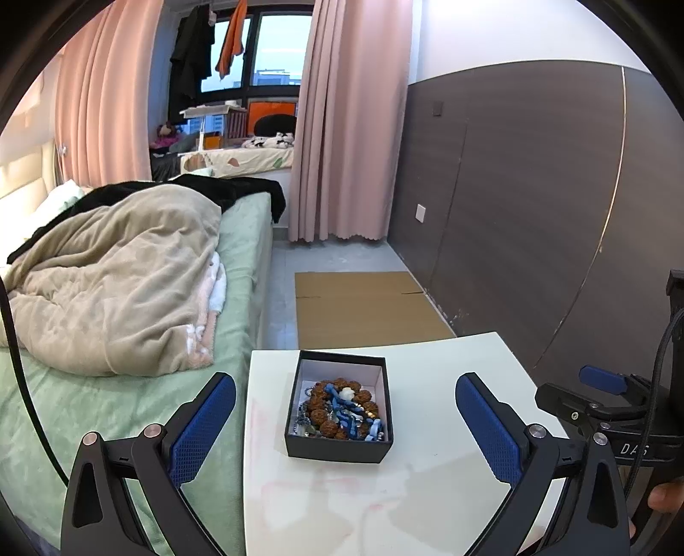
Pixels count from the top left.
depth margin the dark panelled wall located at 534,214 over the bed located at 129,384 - 373mm
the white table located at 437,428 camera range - 292mm
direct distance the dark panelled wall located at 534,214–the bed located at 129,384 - 1065mm
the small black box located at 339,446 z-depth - 225mm
